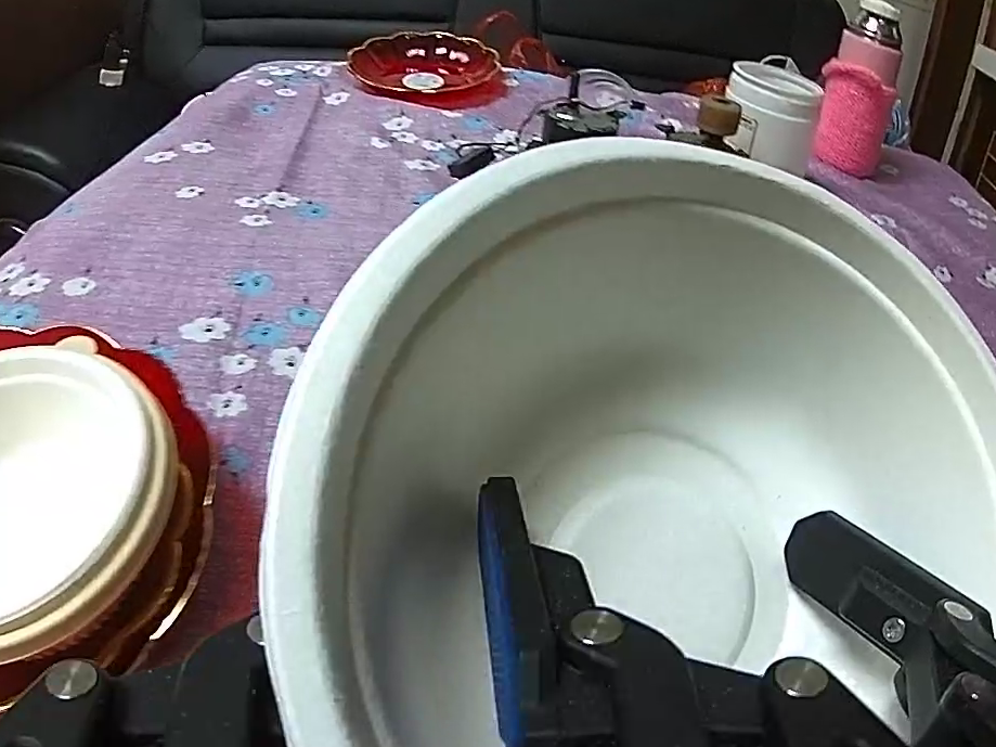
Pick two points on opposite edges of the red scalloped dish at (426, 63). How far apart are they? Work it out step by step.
True size ≈ 16.5 cm
Edges: (349, 71), (503, 71)
Size in pixels = 503 − 349 = 154 px
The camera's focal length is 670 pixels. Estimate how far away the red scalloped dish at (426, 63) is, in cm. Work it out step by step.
Distance from the camera = focal length × true size / size in pixels = 670 × 16.5 / 154 = 71.8 cm
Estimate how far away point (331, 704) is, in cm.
6.5
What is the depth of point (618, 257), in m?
0.128
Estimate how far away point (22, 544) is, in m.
0.218
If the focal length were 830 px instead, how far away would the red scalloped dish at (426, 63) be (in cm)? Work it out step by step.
Distance from the camera = focal length × true size / size in pixels = 830 × 16.5 / 154 = 88.9 cm
